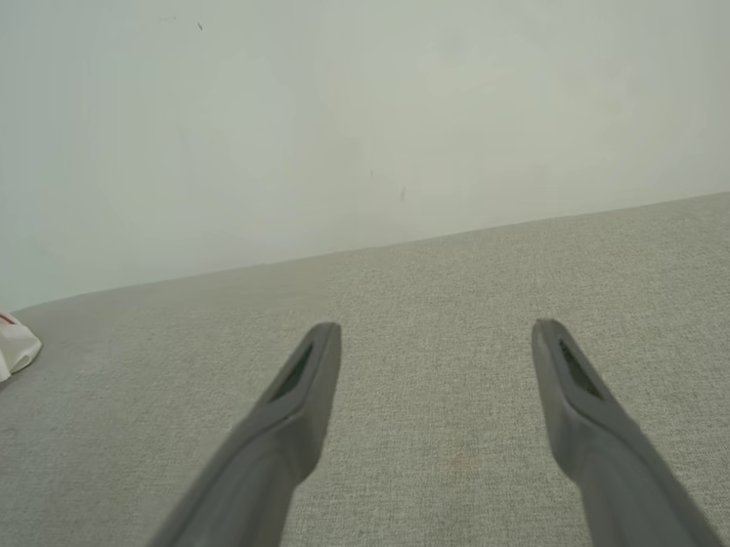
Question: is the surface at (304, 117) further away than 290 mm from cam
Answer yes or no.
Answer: Yes

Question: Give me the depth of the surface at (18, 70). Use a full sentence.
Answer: The surface at (18, 70) sits 716 mm from the camera.

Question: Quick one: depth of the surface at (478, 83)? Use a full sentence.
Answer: The range from the camera to the surface at (478, 83) is 575 mm.

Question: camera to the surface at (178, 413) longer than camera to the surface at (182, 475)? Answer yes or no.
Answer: Yes

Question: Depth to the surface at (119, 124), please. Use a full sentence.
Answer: Measured from the camera, the surface at (119, 124) is 714 mm away.

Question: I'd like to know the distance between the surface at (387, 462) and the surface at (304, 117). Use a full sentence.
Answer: The distance from the surface at (387, 462) to the surface at (304, 117) is 511 mm.

